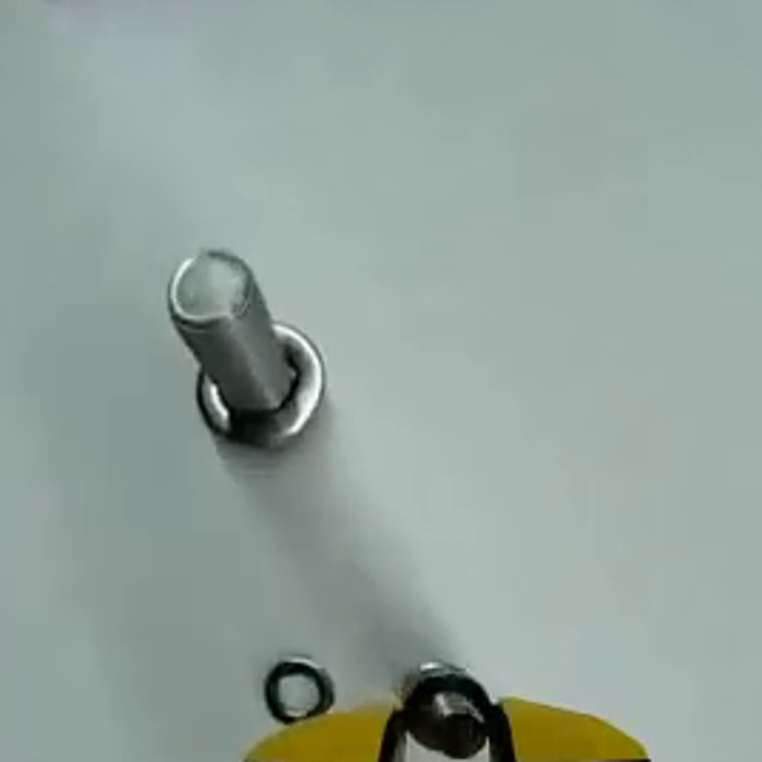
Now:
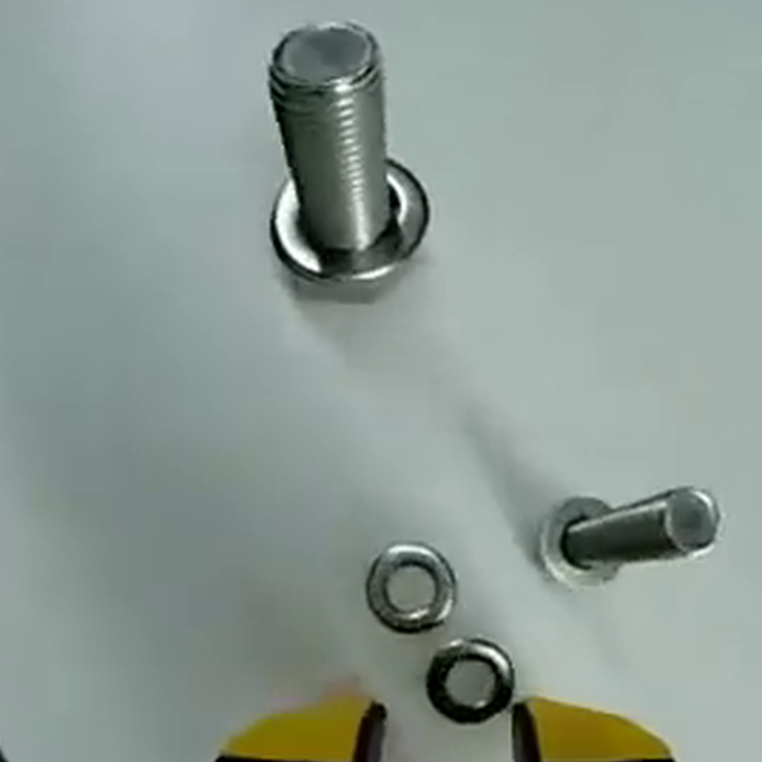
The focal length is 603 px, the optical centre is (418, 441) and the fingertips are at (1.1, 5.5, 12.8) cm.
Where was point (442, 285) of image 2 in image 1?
[352, 432]
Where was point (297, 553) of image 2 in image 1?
[221, 647]
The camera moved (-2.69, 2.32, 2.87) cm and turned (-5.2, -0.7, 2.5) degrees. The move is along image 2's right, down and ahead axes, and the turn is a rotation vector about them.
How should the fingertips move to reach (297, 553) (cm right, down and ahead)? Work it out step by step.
Match in image 1: (221, 647)
Lens distortion: too large to triangulate
Depth by eye ≈ 13.3 cm
Right of the camera = (x − centre x) × depth ÷ focal length = (297 − 418) × 13.3 ÷ 603 = -2.7 cm
Down from the camera = (y − centre y) × depth ÷ focal length = (553 − 441) × 13.3 ÷ 603 = 2.5 cm
Offset = (right, down, depth) − fingertips = (-2.7, 2.5, 13.3) − (1.1, 5.5, 12.8) = (-3.8, -3.0, 0.5) cm
Is that point where the fingertips would close? no
